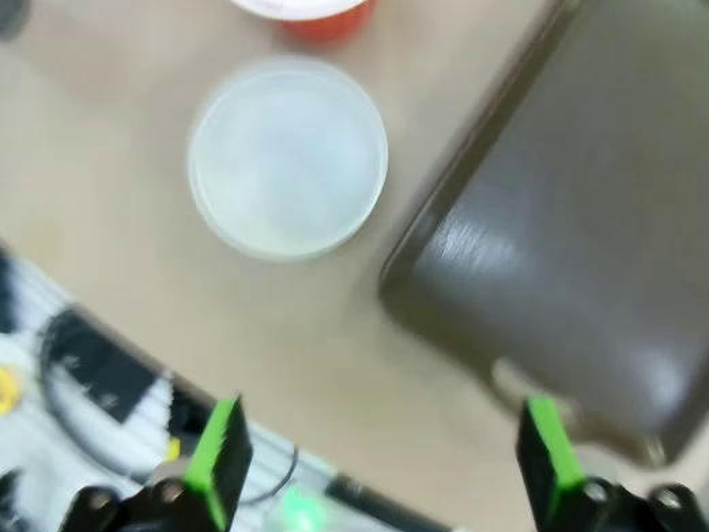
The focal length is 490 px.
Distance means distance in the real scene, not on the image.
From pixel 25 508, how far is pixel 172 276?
53.5 centimetres

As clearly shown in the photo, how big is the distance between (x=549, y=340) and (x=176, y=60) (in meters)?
0.327

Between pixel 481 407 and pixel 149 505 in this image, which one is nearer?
pixel 149 505

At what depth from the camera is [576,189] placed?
0.309m

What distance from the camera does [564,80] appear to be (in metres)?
0.299

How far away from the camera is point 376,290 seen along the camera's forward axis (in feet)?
1.071

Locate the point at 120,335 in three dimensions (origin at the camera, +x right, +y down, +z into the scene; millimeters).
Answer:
(-176, 52, 341)

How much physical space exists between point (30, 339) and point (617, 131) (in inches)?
24.55

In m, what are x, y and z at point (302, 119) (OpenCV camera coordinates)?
(-0.034, -0.096, 0.313)

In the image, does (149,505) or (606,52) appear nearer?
(149,505)

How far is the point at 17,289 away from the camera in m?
0.487

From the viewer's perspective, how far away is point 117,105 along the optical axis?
0.316 m

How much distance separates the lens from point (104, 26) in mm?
307

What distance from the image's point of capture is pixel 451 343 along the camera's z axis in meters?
0.311

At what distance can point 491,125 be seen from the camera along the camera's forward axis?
0.993ft

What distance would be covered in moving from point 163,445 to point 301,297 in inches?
12.08
